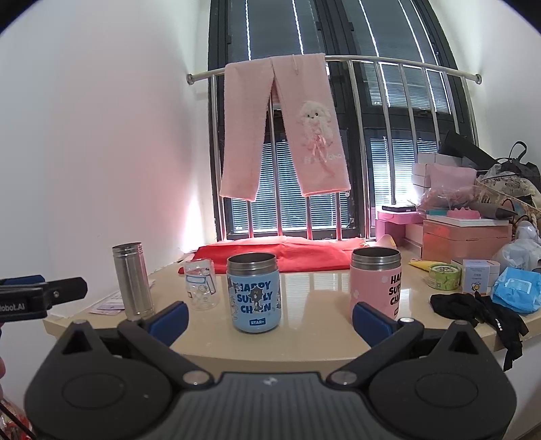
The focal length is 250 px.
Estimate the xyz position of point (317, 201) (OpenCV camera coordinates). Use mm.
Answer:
(207, -191, 1129)

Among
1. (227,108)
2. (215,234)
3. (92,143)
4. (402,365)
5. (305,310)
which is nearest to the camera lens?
(402,365)

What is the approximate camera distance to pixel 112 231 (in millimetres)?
605

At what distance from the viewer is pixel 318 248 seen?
85.8 cm

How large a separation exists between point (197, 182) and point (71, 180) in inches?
29.98

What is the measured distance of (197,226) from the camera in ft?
3.89

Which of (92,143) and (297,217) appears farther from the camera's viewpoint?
(297,217)

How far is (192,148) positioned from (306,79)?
0.62 meters

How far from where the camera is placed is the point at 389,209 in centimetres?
93.5

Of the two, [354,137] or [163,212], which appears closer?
[163,212]

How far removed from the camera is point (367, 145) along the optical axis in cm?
104.9

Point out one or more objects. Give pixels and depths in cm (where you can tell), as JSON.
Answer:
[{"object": "black strap", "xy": [479, 311], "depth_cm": 29.7}, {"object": "blue cup", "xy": [254, 297], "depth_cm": 35.9}, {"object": "pink cup", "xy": [375, 283], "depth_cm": 33.2}, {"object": "tumbler", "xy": [132, 281], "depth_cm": 42.0}, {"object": "glass", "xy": [201, 283]}]

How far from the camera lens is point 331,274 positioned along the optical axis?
0.65 meters

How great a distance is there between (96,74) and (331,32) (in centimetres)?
118.0

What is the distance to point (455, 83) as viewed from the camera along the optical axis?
87.9 centimetres

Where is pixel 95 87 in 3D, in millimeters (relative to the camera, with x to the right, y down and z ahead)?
(-491, -432, 466)

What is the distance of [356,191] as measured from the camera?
1091 mm

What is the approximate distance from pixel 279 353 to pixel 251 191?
77.0 cm
